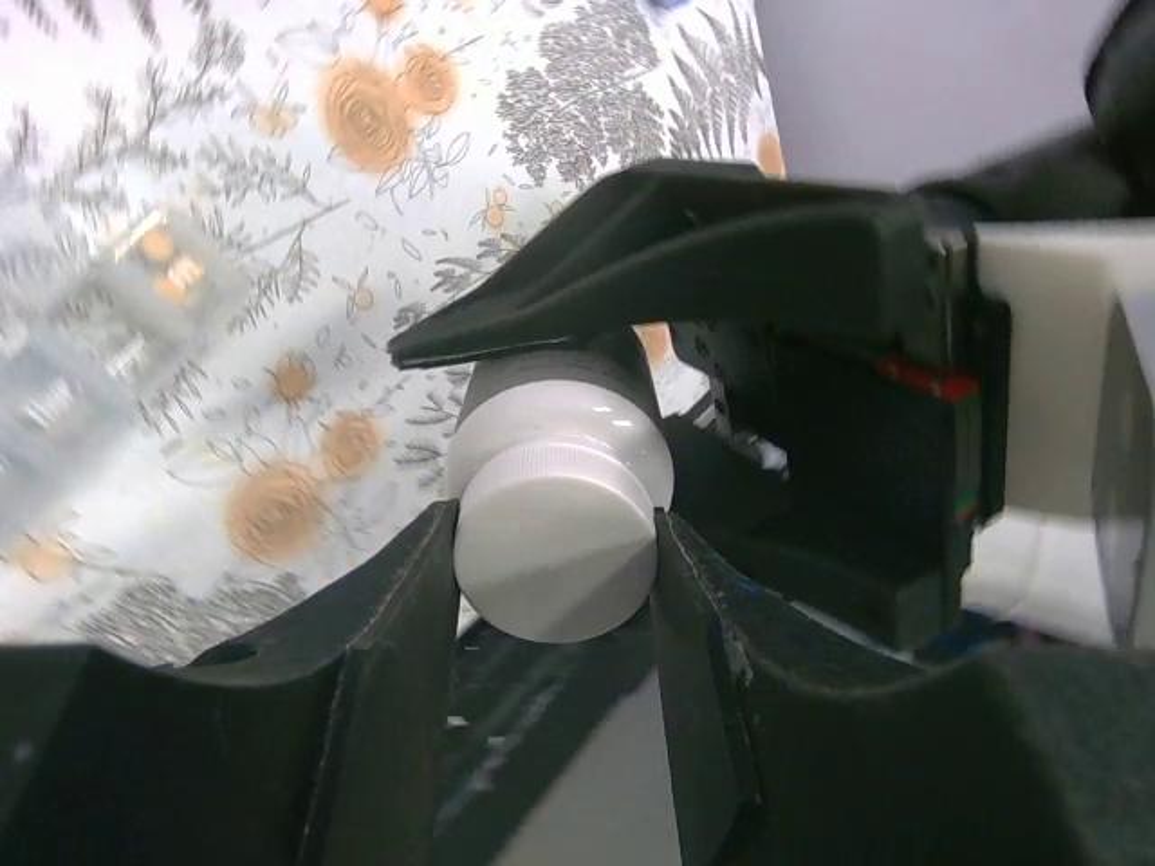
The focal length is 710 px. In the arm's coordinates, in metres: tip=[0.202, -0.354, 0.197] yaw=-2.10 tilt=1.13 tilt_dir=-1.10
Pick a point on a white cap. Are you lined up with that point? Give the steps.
White cap: pixel (554, 551)
Spot straight below the gripper: (556, 525)
Gap right in the picture ≈ -0.015 m
Gap up in the picture ≈ -0.003 m
Picture right, in the arm's axes = (cos(yaw), sin(yaw)) = (cos(-2.10), sin(-2.10)) = (-0.505, -0.863)
Picture up, in the arm's axes = (-sin(yaw), cos(yaw)) = (0.863, -0.505)
Move = gap right × picture right + gap up × picture up = -0.015 × (-0.505, -0.863) + (-0.003) × (0.863, -0.505) = (0.005, 0.014) m
New position = tip + move = (0.202, -0.354) + (0.005, 0.014) = (0.207, -0.340) m
Length of the move = √(0.005² + 0.014²) = 0.015 m
Lined up (within 0.02 m)? 0.015 < 0.02, so yes
